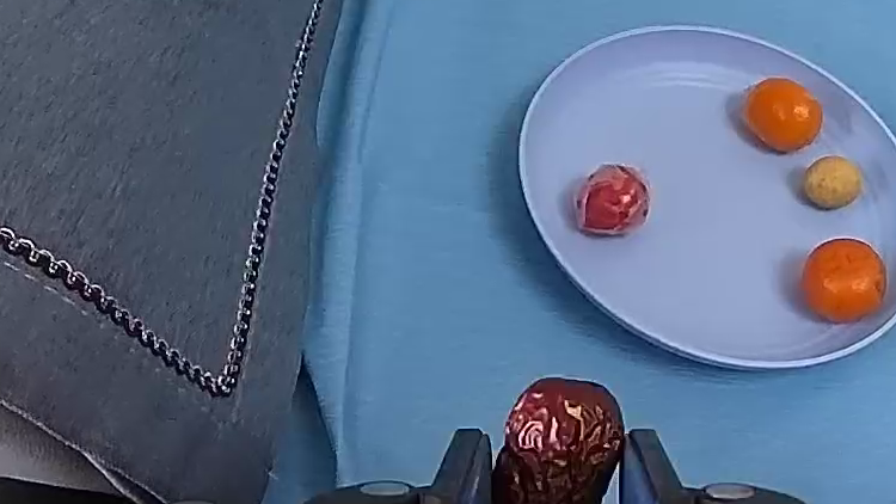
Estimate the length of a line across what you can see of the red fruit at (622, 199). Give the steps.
Real size ≈ 3.2 cm
Endpoints: (576, 199), (649, 199)
Size in pixels = 649 - 576 = 73 px
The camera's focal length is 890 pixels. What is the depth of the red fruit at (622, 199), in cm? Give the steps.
Distance from the camera = focal length × real size / size in pixels = 890 × 3.2 / 73 = 39.0 cm
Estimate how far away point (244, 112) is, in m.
0.316
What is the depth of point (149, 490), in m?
0.236
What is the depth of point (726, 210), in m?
0.418
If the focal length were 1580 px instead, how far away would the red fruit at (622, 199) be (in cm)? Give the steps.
Distance from the camera = focal length × real size / size in pixels = 1580 × 3.2 / 73 = 69.3 cm
